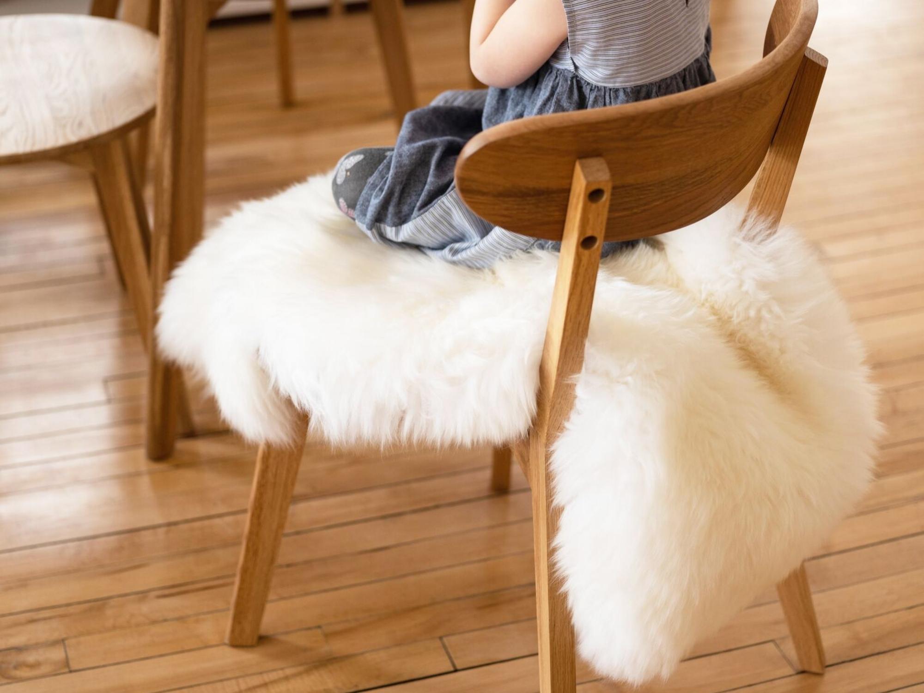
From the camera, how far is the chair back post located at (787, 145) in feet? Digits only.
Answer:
5.4
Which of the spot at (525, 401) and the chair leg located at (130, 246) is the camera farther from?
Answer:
chair leg located at (130, 246)
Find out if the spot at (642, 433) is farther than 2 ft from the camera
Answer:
yes
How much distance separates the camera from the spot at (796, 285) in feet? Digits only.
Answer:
5.6
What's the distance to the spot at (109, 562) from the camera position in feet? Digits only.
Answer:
7.1
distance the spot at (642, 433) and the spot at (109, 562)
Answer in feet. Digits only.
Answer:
3.1
